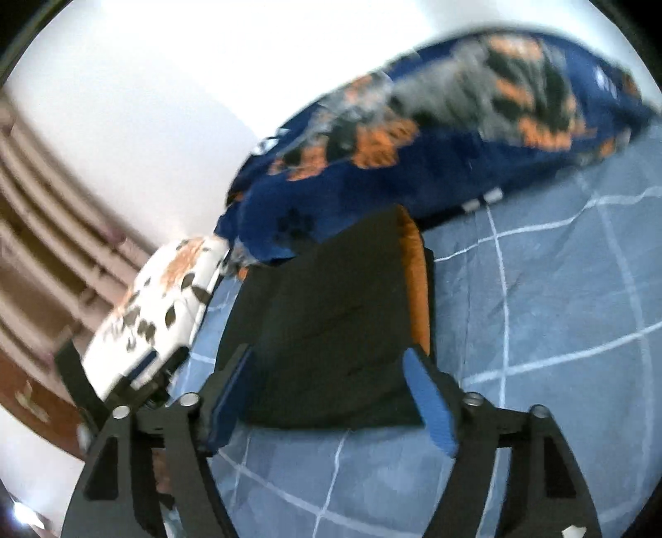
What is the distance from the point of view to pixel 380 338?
19.6cm

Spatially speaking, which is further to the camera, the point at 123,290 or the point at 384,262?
the point at 123,290

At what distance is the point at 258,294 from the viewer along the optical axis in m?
0.353

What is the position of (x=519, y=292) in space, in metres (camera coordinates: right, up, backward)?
(0.153, -0.009, -0.162)

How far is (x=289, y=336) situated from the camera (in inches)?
10.59

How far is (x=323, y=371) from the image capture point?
8.68 inches

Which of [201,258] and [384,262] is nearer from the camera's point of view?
[384,262]

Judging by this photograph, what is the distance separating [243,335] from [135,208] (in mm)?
718

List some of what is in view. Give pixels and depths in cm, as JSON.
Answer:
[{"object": "black pants", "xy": [331, 315], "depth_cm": 24.4}, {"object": "orange strip", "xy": [418, 290], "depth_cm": 19.6}]

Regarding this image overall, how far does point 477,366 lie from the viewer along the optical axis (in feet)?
0.515

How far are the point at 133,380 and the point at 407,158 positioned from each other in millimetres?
412

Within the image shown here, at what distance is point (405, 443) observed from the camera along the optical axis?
0.516ft

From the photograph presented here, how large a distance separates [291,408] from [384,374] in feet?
0.331

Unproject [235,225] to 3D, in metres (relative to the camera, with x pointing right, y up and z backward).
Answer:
(-0.202, 0.121, -0.519)

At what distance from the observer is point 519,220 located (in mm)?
191

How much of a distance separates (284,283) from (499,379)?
261mm

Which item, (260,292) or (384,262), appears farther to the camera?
(260,292)

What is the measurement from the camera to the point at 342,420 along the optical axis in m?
0.185
